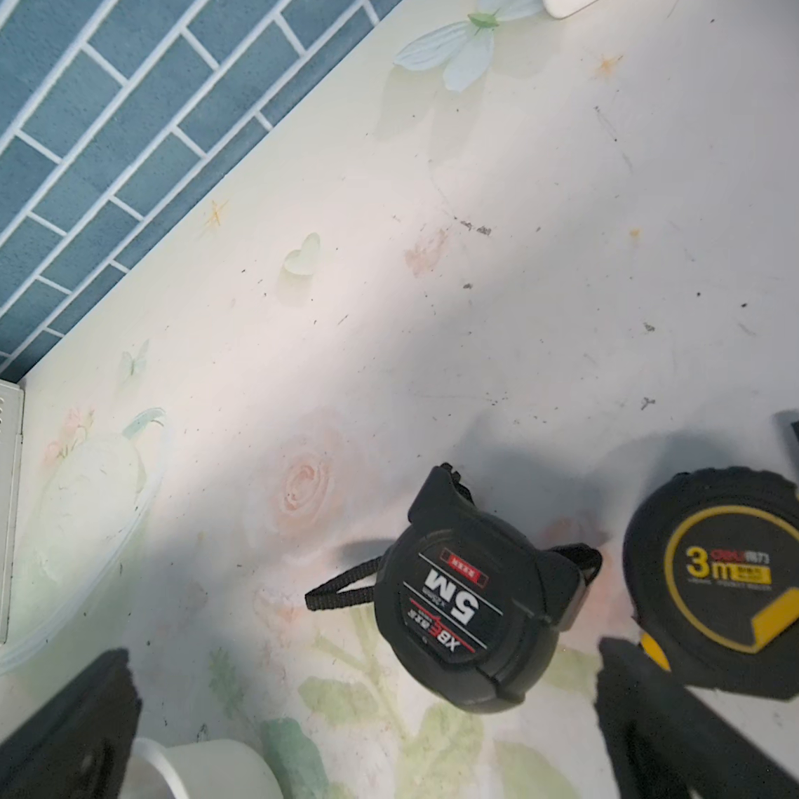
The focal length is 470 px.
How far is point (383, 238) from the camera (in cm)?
31.1
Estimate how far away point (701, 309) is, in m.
0.198
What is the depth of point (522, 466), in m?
0.219
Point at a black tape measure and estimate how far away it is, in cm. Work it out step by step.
Position in the image: (475, 598)
Edges: (403, 665), (500, 520)
Size in the image = √((500 − 403)² + (665 − 520)²) = 174 px
Real size ≈ 6.1 cm
Distance = focal length × real size ÷ size in the image = 470 × 6.1 ÷ 174 = 16.5 cm
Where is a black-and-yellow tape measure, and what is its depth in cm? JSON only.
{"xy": [750, 569], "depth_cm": 13.9}
